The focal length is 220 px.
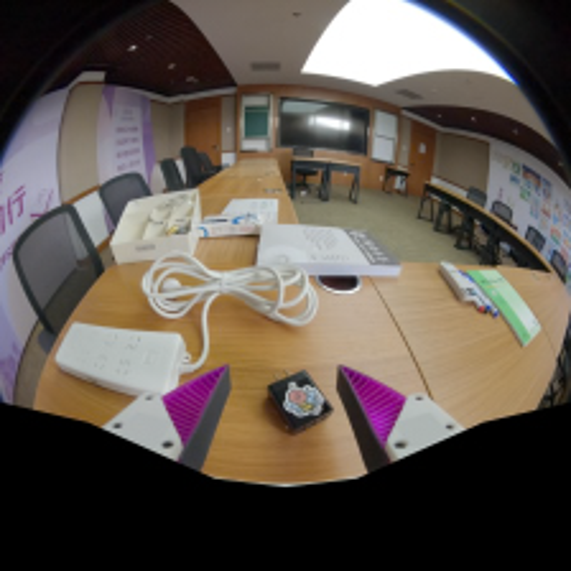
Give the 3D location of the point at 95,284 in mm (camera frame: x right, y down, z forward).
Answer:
(-420, -1, 353)

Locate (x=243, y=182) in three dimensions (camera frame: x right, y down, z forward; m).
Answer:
(-0.240, -0.579, 1.154)

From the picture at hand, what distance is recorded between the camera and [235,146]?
174.29 inches

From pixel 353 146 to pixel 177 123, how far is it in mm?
4365

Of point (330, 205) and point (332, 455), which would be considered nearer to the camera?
point (332, 455)

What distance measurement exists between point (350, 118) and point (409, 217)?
2.978 metres

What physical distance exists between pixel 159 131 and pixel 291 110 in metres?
3.028

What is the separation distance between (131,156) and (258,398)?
4148 millimetres

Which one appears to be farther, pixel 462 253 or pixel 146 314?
pixel 462 253

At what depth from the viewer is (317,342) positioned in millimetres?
281

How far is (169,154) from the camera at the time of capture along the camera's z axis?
4144 millimetres

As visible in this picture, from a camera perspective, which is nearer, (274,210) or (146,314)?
(146,314)

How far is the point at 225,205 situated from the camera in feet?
2.522

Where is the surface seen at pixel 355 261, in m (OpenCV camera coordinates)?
(0.131, -0.044, 0.405)

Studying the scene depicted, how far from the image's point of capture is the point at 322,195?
12.248 ft

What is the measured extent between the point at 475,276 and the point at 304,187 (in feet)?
13.664

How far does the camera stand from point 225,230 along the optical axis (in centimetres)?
52.3

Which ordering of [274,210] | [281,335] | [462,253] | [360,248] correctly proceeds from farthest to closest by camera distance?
[462,253] > [274,210] > [360,248] > [281,335]

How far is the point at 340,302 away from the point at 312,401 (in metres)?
0.193

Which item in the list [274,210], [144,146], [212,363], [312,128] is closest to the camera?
[212,363]

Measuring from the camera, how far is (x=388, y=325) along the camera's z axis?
0.306 meters

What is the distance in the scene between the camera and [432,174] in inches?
198.46

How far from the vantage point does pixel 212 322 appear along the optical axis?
30.1cm
